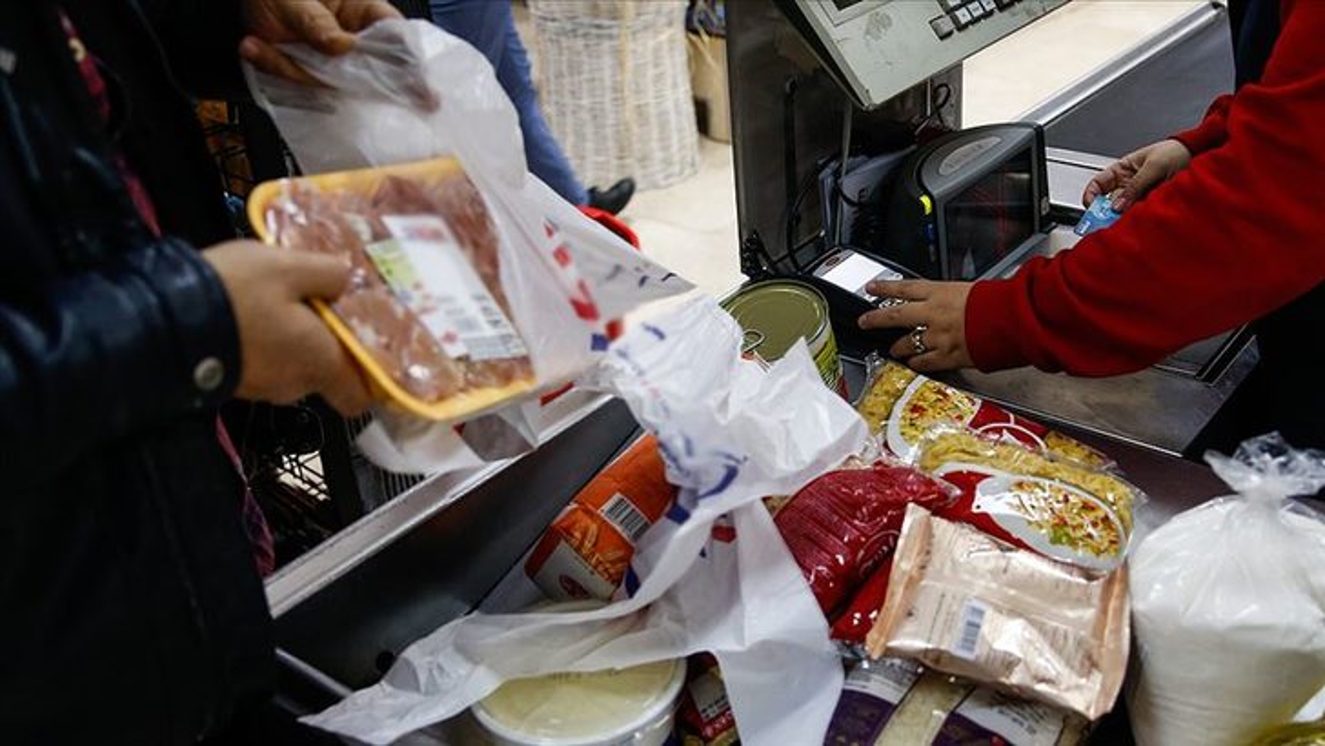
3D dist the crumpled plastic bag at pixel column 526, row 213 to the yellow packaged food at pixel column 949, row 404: 421 millimeters.
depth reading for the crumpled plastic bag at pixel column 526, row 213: 1123 millimeters.
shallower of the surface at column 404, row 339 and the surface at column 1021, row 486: The surface at column 404, row 339.
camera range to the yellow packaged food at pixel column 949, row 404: 1360 millimeters.
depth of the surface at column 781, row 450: 1158 millimeters.
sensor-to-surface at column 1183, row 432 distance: 1425 millimeters.
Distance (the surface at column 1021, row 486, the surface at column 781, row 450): 192 millimeters.
